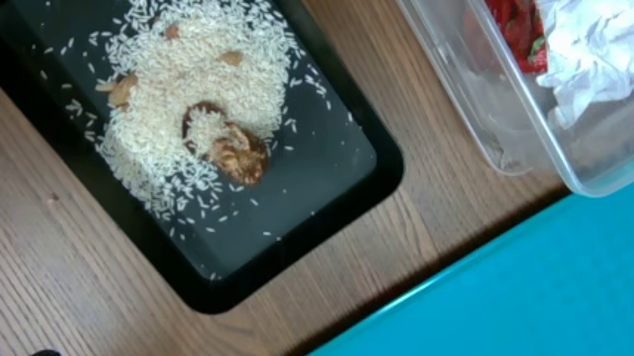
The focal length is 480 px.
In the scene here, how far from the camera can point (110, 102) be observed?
339 millimetres

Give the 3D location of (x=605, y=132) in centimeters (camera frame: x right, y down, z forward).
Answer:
(21.6, -3.4, 36.7)

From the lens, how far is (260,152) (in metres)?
0.347

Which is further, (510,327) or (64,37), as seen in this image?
(510,327)

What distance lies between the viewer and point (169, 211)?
357 millimetres

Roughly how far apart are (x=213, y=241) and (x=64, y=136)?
0.130 meters

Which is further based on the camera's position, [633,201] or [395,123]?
[633,201]

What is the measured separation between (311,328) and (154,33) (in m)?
0.253

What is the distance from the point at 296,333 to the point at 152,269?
12.5 centimetres

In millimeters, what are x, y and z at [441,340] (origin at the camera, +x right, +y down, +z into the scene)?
(104, 137, 398)

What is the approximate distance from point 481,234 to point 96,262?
30.3 centimetres

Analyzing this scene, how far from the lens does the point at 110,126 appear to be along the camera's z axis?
1.119 ft

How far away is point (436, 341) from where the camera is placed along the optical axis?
15.67 inches

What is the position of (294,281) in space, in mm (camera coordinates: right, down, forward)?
(-18, 83, 378)

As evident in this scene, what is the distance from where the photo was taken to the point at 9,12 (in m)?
0.323

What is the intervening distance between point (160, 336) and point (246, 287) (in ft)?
0.267

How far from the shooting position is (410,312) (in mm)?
391

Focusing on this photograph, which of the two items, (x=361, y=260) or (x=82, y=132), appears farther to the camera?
(x=361, y=260)

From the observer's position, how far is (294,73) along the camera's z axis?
351 mm

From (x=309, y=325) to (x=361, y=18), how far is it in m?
0.240

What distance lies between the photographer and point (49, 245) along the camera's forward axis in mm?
351
